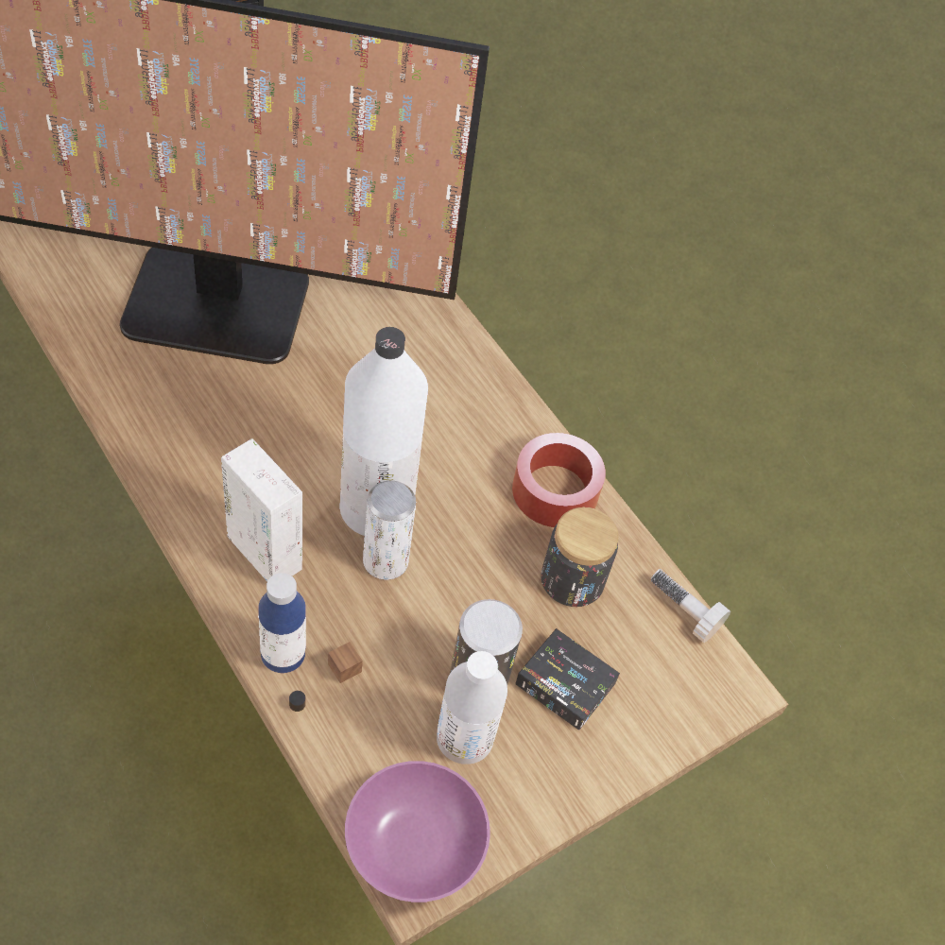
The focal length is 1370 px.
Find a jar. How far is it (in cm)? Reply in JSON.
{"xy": [579, 557], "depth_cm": 149.9}
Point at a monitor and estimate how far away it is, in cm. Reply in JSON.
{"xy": [238, 156], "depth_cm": 156.8}
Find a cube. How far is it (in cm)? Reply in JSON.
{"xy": [345, 661], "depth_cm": 148.4}
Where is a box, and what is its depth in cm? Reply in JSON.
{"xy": [263, 510], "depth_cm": 144.4}
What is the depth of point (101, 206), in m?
1.67
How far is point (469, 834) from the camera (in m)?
1.40
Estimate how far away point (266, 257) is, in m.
1.70
